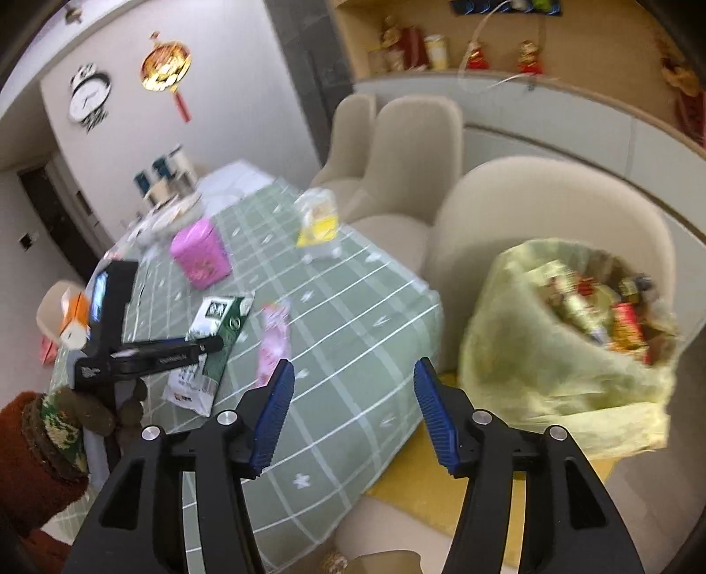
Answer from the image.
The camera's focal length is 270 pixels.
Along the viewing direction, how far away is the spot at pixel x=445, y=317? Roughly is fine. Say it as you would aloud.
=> thirty-five centimetres
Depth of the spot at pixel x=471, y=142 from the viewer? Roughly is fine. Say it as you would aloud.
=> seventy-nine centimetres
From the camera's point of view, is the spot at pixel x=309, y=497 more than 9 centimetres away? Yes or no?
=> yes
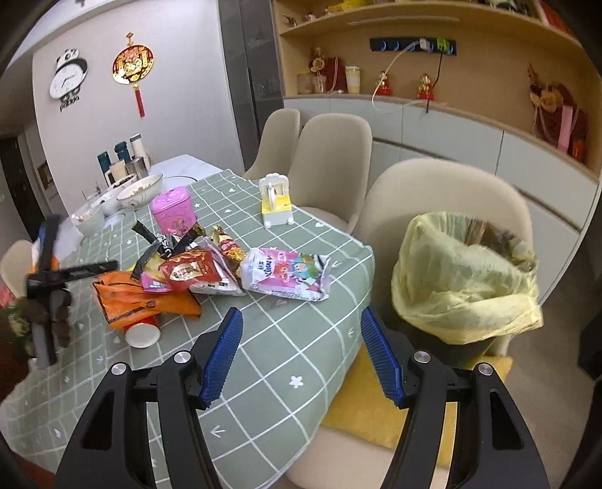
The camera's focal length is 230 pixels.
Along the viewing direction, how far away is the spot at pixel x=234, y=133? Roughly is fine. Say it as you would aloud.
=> two hundred centimetres
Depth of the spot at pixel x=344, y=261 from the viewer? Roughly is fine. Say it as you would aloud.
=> thirty-four centimetres
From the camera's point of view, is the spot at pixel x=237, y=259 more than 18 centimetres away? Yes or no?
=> yes
